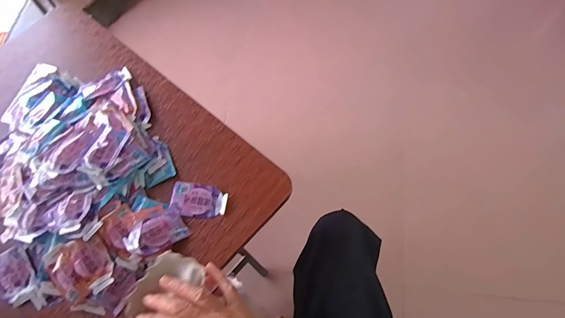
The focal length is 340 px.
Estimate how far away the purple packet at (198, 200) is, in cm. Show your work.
Opposite edges: (171, 196), (226, 205)
Real span: about 7.9 cm
Span in the image = sqrt((226 - 171)^2 + (205 - 196)^2) = 56 px
Distance from the camera = focal length * real span / span in the image = 340 * 7.9 / 56 = 48.0 cm
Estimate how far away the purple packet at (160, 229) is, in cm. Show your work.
Opposite edges: (127, 235), (189, 234)
Real span: about 8.3 cm
Span in the image = sqrt((189 - 127)^2 + (235 - 234)^2) = 62 px
Distance from the camera = focal length * real span / span in the image = 340 * 8.3 / 62 = 45.5 cm
